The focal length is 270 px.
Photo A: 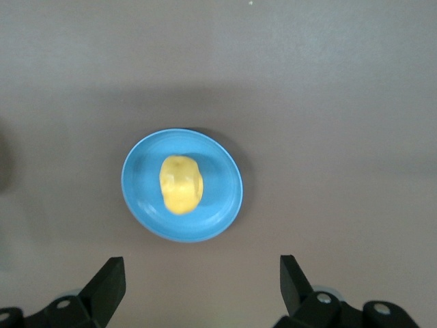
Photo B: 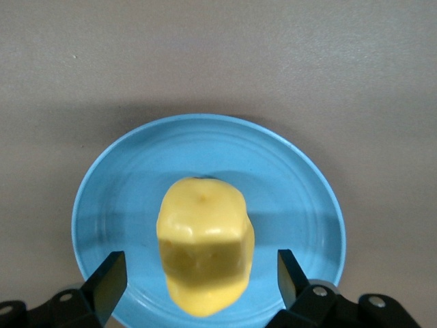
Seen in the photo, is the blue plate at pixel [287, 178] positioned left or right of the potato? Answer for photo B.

right

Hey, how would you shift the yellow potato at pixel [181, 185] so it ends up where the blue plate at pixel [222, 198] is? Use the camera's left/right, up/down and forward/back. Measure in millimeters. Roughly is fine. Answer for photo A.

right by 61, down by 25, forward by 45

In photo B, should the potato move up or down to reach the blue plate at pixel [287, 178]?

up

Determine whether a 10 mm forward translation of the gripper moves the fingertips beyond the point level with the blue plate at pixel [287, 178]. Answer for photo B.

no

